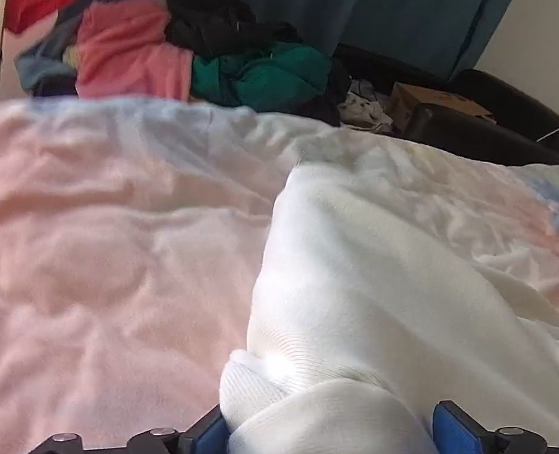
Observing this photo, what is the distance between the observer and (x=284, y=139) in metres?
0.49

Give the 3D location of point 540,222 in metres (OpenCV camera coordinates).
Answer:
(0.380, -0.019, 0.581)

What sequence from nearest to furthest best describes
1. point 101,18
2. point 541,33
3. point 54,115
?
point 54,115 → point 101,18 → point 541,33

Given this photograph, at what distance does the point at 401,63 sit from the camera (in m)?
1.53

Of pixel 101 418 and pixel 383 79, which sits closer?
pixel 101 418

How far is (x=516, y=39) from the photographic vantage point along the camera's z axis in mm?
1465

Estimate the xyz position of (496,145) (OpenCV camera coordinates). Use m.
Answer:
(0.512, -0.215, 0.978)

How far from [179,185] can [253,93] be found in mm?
664

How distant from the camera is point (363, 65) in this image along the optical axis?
1.47m

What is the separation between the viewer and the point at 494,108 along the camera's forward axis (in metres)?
1.46

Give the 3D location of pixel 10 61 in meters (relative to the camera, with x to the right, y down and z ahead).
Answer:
(-0.705, -0.458, 0.957)

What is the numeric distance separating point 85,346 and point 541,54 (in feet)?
5.59

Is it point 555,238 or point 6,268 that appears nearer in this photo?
point 6,268

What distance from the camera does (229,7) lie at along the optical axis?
3.819 feet

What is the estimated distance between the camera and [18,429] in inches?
6.77

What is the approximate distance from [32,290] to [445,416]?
0.781ft

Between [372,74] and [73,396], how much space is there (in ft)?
4.90

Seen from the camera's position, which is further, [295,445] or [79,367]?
[79,367]

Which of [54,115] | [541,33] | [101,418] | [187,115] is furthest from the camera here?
[541,33]

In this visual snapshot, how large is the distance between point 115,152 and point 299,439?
1.077ft

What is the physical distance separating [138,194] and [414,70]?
1.46 metres

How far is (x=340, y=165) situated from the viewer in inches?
19.28

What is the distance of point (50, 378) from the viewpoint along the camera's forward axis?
20.0 centimetres
